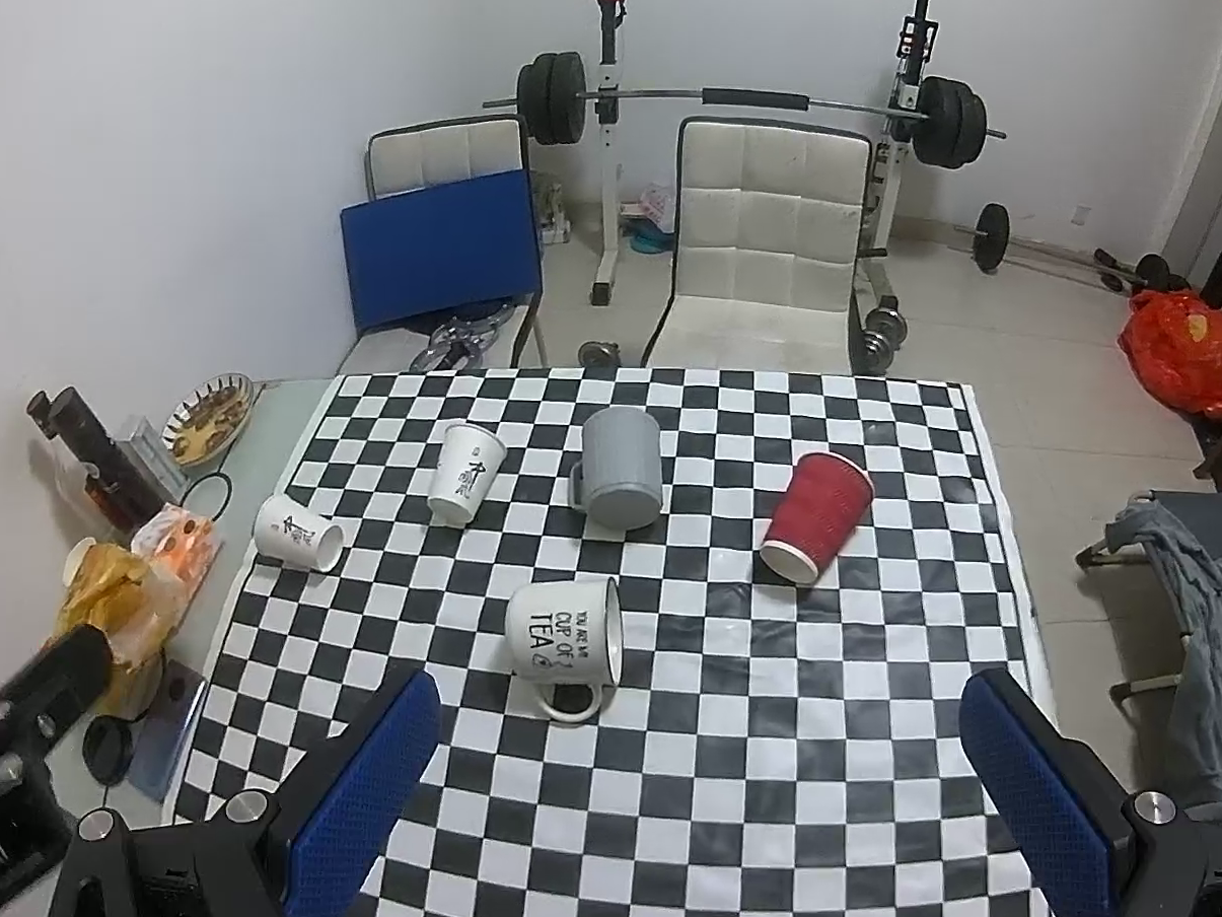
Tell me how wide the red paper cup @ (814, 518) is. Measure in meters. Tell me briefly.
The red paper cup @ (814, 518) has a width of 0.080 m.

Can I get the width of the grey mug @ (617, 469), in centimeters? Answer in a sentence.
To fit around the grey mug @ (617, 469), the fingers should spread 8.2 cm.

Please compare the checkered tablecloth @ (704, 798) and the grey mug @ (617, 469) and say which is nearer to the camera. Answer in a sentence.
The checkered tablecloth @ (704, 798) and the grey mug @ (617, 469) differ in depth, and the closer of them is the checkered tablecloth.

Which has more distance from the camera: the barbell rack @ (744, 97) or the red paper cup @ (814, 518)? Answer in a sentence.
Seen from the camera, of the red paper cup @ (814, 518) and the barbell rack @ (744, 97) the further one is the barbell rack.

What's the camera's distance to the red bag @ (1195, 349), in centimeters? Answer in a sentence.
Relative to the camera, the red bag @ (1195, 349) sits at a depth of 170.7 cm.

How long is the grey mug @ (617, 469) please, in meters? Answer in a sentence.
In the real world, the longest dimension of the grey mug @ (617, 469) is about 0.133 m.

